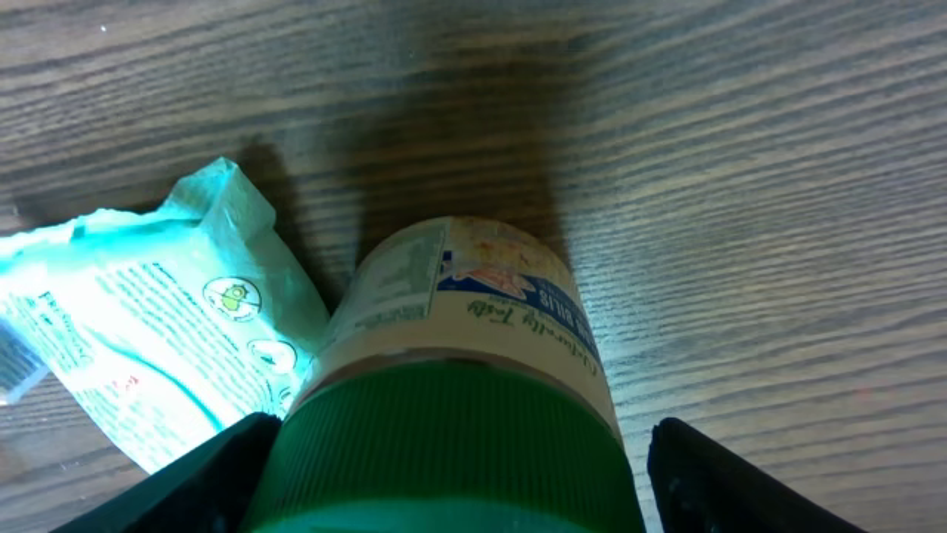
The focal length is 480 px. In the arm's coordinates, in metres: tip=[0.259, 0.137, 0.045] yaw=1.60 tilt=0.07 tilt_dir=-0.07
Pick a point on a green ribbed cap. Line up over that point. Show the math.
Green ribbed cap: at (438, 444)
Spot straight below the gripper: (471, 296)
Gap right in the image ≈ -0.003 m
Gap up in the image ≈ 0.024 m, ignoring height (the point only appears below the landing spot because of the viewpoint)
Image right, in the arm's axes = (cos(yaw), sin(yaw)) = (cos(1.60), sin(1.60)) = (-0.029, 1.000)
Image up, in the arm's axes = (-sin(yaw), cos(yaw)) = (-1.000, -0.029)
Move = gap right × image right + gap up × image up = -0.003 × (-0.029, 1.000) + 0.024 × (-1.000, -0.029) = (-0.024, -0.004) m
Target = tip + move = (0.259, 0.137) + (-0.024, -0.004) = (0.235, 0.133) m
Length of the move = √((-0.024)² + (-0.004)²) = 0.024 m
Lined up before moving (within 0.02 m)? 0.024 ≥ 0.02, so no
